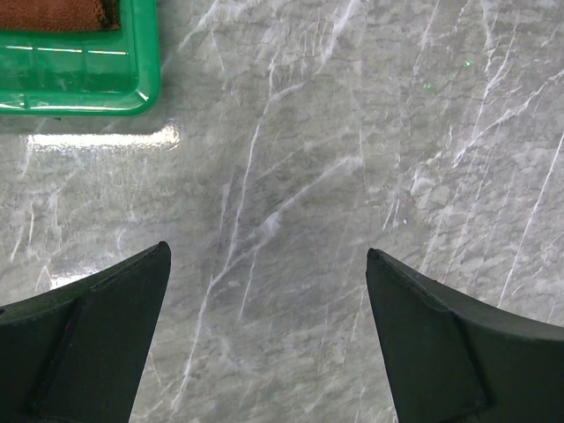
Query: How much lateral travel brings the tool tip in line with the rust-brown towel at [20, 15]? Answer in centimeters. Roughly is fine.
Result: left by 15 centimeters
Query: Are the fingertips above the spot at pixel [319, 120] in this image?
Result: no
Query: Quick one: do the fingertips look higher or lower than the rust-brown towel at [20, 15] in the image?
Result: lower
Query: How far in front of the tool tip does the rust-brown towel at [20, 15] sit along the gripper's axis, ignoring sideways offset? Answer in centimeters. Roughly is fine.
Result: 13 centimeters
